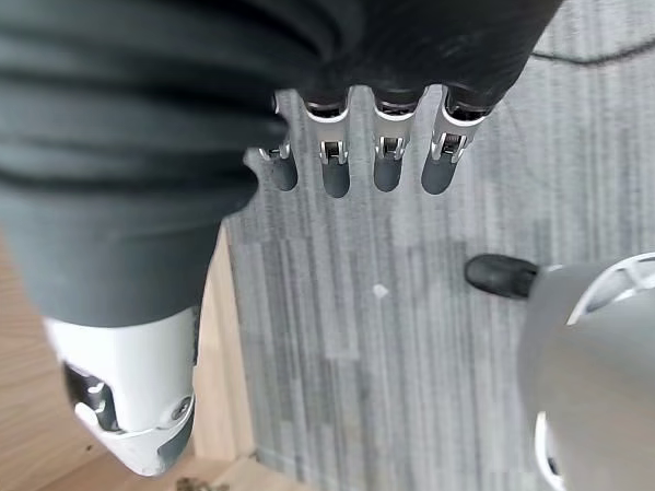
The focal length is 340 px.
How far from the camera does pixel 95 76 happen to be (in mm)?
48

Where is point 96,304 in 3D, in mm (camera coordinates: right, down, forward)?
(-42, 11, 61)

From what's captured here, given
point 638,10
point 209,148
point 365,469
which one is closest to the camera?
point 209,148

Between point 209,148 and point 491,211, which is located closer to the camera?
point 209,148

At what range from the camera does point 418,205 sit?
0.623m

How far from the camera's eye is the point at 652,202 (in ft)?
1.696

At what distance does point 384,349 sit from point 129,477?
0.567 metres

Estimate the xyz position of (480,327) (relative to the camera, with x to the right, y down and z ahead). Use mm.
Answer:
(264, 142, 599)

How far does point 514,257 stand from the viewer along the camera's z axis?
1.893ft

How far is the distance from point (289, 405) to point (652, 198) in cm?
72.7

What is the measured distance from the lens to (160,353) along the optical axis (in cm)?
7.1

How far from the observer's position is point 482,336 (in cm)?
59.9

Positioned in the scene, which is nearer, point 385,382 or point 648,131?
point 648,131

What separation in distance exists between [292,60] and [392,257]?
1.952 ft

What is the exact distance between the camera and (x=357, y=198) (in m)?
0.660

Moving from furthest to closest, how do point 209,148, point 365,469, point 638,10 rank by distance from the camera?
point 365,469 > point 638,10 > point 209,148

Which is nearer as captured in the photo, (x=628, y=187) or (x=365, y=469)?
(x=628, y=187)

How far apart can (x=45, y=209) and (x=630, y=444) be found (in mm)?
219

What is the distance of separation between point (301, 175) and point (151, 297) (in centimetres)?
64.9

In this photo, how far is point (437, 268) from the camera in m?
0.618

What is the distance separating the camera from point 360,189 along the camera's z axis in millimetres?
657

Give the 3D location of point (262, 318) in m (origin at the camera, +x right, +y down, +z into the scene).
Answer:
(-0.142, 0.161, 0.748)

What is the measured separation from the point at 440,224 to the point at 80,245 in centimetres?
60.5
